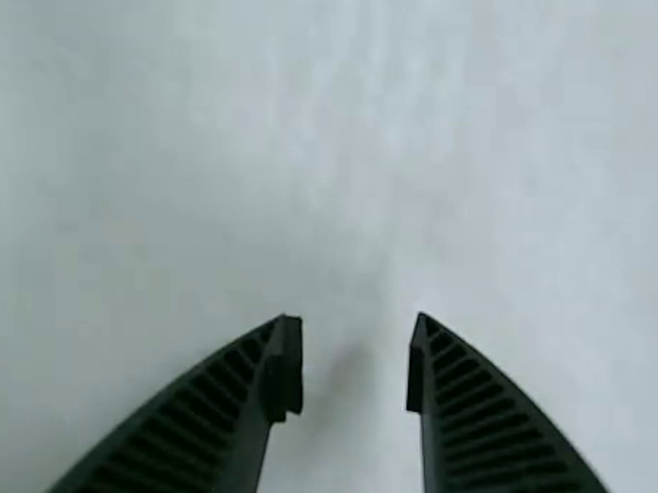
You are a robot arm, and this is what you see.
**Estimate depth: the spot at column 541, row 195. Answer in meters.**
Looking through the camera, the spot at column 541, row 195 is about 0.140 meters away.

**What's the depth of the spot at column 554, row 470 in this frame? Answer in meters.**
The spot at column 554, row 470 is at a depth of 0.087 meters.

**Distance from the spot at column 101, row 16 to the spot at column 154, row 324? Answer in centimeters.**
The distance from the spot at column 154, row 324 to the spot at column 101, row 16 is 7.8 centimeters.

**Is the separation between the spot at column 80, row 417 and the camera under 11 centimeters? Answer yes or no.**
No.

